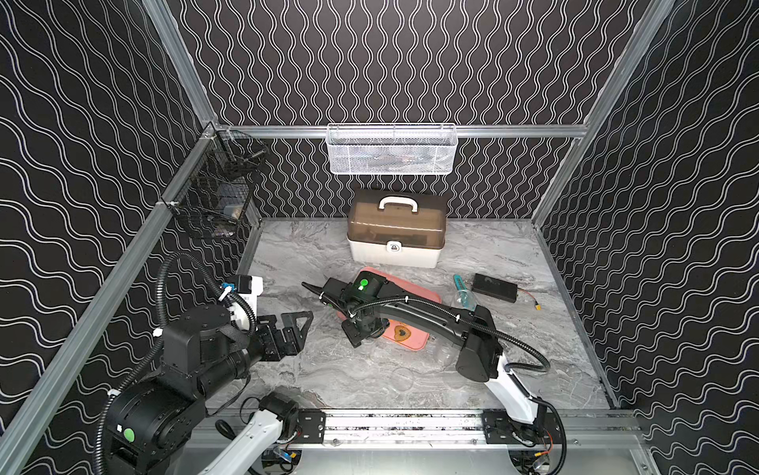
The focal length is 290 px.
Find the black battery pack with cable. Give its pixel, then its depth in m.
(502, 289), 1.002 m
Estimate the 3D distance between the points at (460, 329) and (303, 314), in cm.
27.7
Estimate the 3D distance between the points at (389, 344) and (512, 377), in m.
0.395
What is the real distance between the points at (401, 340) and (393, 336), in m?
0.028
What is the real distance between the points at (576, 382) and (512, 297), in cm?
28.7
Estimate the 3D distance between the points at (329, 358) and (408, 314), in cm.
43.9
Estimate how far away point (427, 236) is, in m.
1.028
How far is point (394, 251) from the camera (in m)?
0.967
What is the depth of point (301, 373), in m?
0.844
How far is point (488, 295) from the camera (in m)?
0.996
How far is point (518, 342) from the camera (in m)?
0.445
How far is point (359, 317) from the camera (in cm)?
56.6
